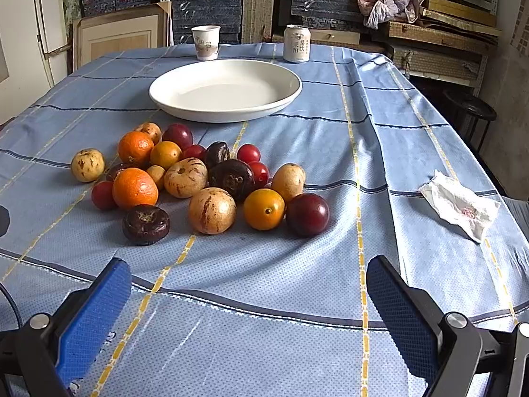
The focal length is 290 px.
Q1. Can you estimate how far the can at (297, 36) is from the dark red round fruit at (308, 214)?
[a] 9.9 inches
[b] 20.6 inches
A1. b

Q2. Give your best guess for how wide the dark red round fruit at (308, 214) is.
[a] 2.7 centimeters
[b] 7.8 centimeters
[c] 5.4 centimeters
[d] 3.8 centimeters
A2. d

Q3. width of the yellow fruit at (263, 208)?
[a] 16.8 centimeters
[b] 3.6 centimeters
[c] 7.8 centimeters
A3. b

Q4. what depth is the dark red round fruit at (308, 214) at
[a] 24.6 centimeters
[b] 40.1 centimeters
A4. a

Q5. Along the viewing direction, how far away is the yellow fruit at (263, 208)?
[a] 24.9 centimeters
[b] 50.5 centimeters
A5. a

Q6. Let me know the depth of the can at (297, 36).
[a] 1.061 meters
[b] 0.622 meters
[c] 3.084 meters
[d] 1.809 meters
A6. b

